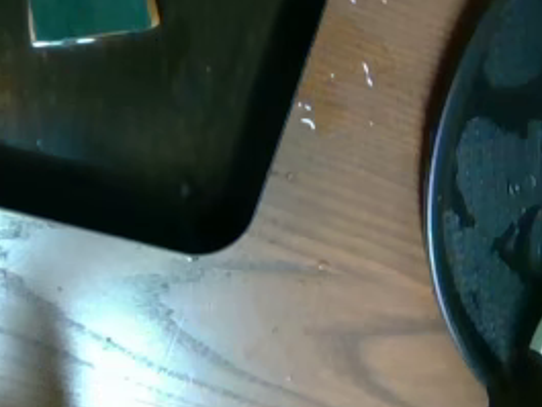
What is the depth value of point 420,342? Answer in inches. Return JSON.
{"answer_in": 15.4}
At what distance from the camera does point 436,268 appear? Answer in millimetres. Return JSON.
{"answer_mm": 365}
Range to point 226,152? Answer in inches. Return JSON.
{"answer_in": 12.8}
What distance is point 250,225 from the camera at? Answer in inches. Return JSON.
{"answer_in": 13.2}
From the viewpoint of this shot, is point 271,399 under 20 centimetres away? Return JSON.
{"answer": false}
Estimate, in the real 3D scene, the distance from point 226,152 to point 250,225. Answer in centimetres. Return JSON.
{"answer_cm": 3.9}
